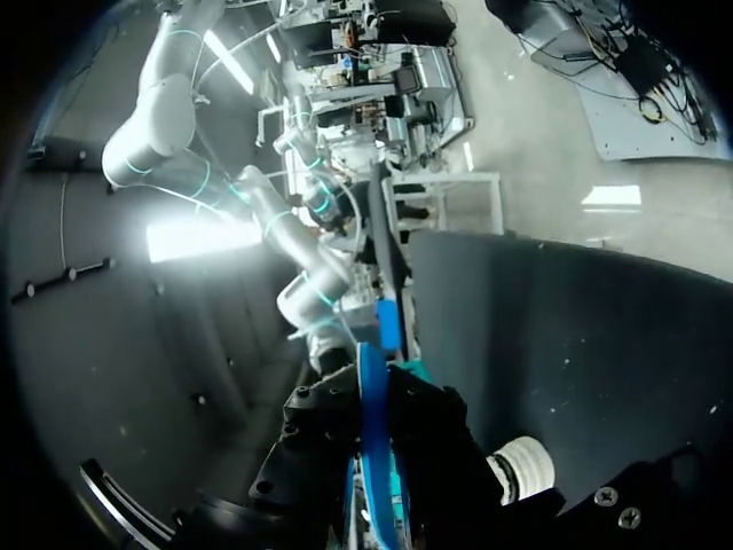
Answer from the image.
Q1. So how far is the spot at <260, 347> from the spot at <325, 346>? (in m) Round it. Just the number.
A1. 5.0

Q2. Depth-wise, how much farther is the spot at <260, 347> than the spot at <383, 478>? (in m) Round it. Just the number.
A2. 4.6

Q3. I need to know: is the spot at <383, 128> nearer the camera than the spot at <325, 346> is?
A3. no

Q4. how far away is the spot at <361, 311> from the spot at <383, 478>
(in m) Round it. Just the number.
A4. 2.2

